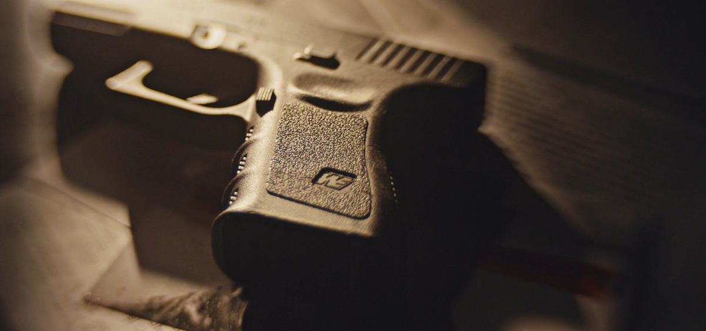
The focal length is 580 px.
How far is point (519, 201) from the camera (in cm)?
25.5
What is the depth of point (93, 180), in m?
0.249
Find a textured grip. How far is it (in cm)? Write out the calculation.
Position in the image: (321, 159)
Edges: (285, 106), (359, 218)
Apparent size = √((359 − 285)² + (218 − 106)²) = 134 px
True size ≈ 4.7 cm
Distance from the camera = focal length × true size ÷ apparent size = 580 × 4.7 ÷ 134 = 20.3 cm
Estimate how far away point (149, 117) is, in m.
0.260
